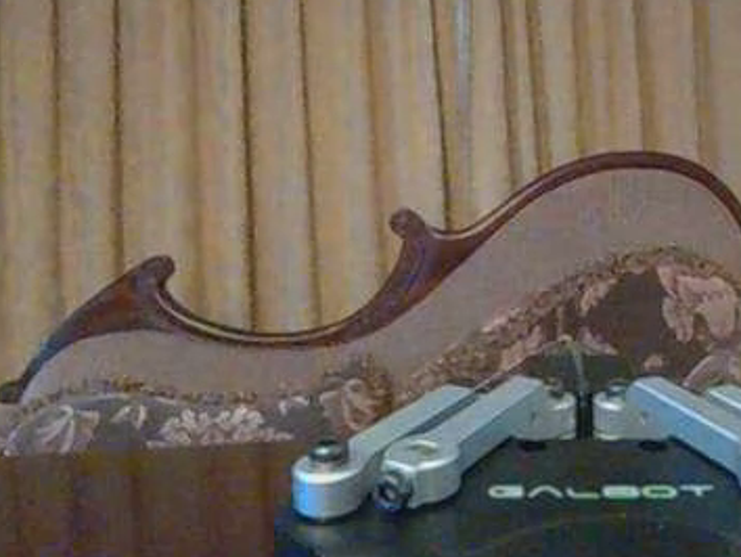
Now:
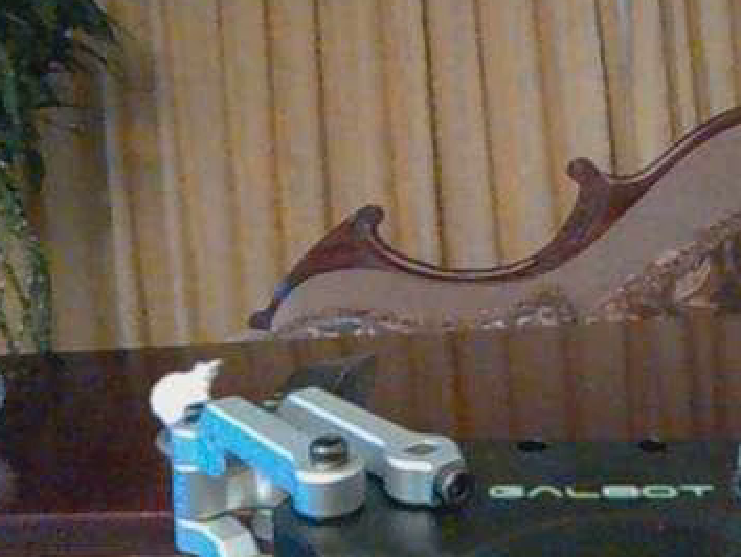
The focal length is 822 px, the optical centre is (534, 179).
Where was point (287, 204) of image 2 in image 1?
[68, 250]
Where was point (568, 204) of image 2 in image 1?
[391, 260]
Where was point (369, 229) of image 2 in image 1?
[155, 284]
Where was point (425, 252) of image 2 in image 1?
[232, 310]
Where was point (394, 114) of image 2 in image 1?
[202, 151]
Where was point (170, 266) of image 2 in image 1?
out of view
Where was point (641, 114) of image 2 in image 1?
[479, 163]
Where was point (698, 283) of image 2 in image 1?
[526, 354]
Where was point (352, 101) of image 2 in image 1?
[154, 135]
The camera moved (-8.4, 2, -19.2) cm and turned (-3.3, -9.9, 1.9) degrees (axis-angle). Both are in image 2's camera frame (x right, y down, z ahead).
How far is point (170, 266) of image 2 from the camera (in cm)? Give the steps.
Same point in image 1: out of view, so can't triangulate
Estimated depth ≈ 273.0 cm
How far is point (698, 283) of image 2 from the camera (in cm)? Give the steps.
Same point in image 1: (526, 354)
Lens distortion: small
Without the rotation = (526, 354) rotated by (3.3, 9.9, -1.9) degrees = (674, 305)
Shift in x = 674 - 698 = -24 px
Pixels from centre = 674 - 534 = 140 px
Depth = (focal length × move right - pixels from centre × move ahead) / shift = (822 × (-8.4) - 140 × (-19.2)) / (-24) = (-6904.8 - (-2688)) / (-24) = -4216.8 / (-24) = 175.7 cm
